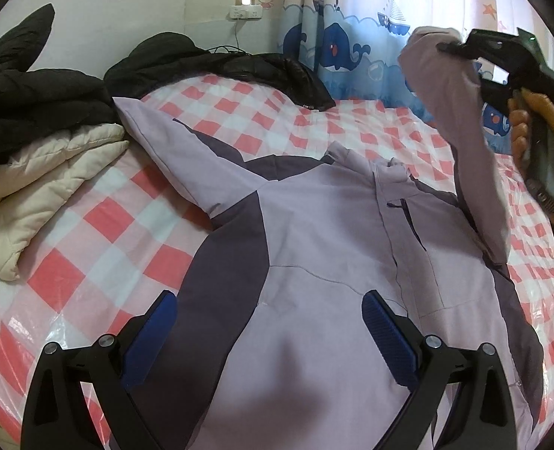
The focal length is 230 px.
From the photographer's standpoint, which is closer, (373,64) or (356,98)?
(373,64)

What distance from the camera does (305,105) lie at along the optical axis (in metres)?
0.776

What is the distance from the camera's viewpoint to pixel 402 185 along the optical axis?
0.439 m

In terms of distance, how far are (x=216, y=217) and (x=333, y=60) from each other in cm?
90.3

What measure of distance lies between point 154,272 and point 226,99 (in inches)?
20.08

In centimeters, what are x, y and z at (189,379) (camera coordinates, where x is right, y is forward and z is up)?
(-7.4, 15.5, -13.2)

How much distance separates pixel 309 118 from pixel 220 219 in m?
0.546

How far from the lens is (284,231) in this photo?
27.6 centimetres

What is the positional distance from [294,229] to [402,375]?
221mm

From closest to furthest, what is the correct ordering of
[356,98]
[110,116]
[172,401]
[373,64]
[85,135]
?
[172,401] < [85,135] < [110,116] < [373,64] < [356,98]

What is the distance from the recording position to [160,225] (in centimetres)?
30.0

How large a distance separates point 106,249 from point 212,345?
0.566 feet

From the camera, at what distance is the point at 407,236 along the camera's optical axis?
331mm

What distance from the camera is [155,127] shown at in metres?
0.296

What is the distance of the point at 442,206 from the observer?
40.0cm

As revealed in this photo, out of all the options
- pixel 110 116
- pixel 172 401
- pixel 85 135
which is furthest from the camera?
pixel 110 116

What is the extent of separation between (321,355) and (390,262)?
171mm

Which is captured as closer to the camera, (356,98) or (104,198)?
(104,198)

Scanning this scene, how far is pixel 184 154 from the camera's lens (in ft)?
0.952

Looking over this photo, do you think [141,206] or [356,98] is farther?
[356,98]

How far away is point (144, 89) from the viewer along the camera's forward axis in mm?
441

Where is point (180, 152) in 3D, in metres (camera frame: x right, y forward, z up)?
(-0.132, 0.289, 0.100)

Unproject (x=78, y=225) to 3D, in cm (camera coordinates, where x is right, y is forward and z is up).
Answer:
(-24.0, 20.4, 0.1)
